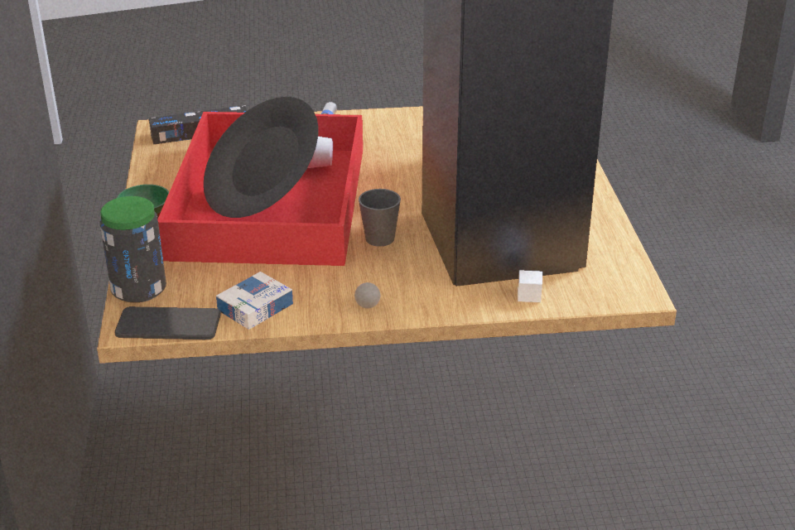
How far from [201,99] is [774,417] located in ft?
7.238

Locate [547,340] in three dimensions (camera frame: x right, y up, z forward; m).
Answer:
(0.362, -0.182, 2.821)

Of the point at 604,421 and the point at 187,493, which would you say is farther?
the point at 604,421

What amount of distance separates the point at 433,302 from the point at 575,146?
1.057 ft

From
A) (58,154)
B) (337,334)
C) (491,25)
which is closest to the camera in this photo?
(491,25)

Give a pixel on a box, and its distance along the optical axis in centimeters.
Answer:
(254, 300), 177.3 centimeters

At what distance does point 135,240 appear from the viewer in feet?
5.749

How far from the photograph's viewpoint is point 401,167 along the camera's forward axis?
7.151ft

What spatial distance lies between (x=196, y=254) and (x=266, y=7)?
293.2 centimetres

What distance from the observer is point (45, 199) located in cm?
224.7

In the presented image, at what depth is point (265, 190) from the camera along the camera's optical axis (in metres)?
1.961

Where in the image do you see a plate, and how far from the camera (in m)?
[261,156], 2.010 m

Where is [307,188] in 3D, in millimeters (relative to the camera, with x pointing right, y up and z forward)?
(-162, 138, 2110)

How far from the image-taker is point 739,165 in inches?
139.87

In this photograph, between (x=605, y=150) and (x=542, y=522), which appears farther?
(x=605, y=150)

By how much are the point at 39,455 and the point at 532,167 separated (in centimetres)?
101.3

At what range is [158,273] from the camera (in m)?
1.811

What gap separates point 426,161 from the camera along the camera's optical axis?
1954 millimetres

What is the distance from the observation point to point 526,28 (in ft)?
5.366
